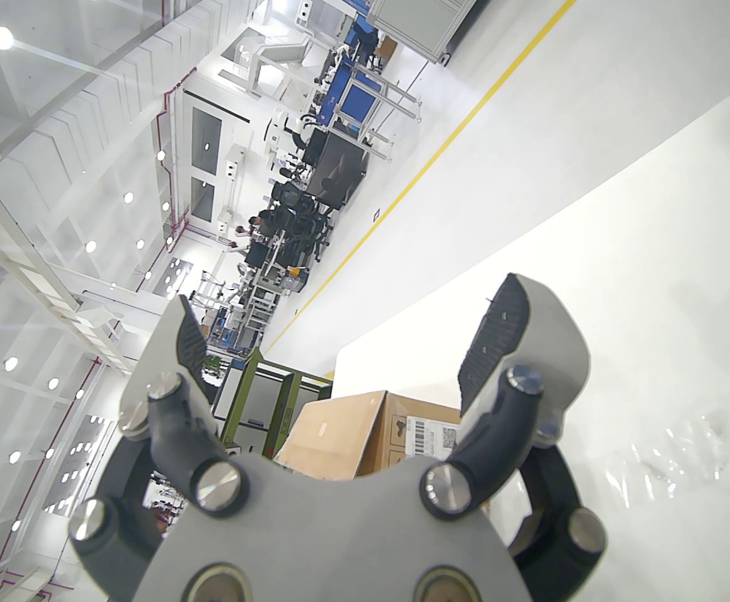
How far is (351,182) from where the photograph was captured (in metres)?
3.88

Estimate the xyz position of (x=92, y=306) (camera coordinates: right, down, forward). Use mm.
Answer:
(-3763, 89, 3776)

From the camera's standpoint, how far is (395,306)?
2108 millimetres

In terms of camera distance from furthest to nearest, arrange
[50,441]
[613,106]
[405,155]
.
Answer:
[50,441] → [405,155] → [613,106]

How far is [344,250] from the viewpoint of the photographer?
3548 millimetres

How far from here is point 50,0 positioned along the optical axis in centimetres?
211.6

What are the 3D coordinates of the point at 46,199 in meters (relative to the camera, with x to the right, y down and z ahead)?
(-3.291, -1.029, 2.650)

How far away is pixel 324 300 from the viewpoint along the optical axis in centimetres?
353.4

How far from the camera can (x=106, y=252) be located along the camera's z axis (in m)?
4.34

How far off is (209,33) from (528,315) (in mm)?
6094

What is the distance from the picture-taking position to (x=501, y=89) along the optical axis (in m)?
1.82

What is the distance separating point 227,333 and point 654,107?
5.74 meters

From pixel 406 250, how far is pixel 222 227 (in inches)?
173.73

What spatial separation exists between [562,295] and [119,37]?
5.36m

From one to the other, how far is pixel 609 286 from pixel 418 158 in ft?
8.54

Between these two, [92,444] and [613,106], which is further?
[92,444]

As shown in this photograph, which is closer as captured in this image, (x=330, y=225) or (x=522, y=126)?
(x=522, y=126)

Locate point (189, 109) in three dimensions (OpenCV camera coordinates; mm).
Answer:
(-3176, -3447, 4874)

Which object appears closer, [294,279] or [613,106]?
[613,106]

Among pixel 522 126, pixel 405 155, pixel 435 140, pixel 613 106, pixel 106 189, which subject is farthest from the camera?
pixel 106 189

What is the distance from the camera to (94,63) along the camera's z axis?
9.482 feet

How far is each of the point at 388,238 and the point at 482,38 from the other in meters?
1.82

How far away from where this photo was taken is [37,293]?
127.77 inches
